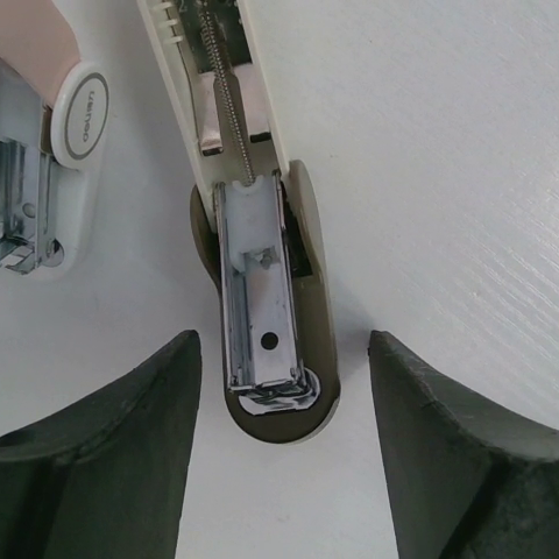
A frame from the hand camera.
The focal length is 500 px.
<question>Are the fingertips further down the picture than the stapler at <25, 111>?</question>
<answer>Yes.</answer>
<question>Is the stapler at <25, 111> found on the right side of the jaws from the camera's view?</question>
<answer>No</answer>
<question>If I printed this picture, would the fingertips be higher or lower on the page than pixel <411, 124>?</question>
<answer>The fingertips are lower in the picture.</answer>
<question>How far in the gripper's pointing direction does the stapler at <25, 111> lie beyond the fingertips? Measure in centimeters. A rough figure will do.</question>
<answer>It's 2 cm.</answer>
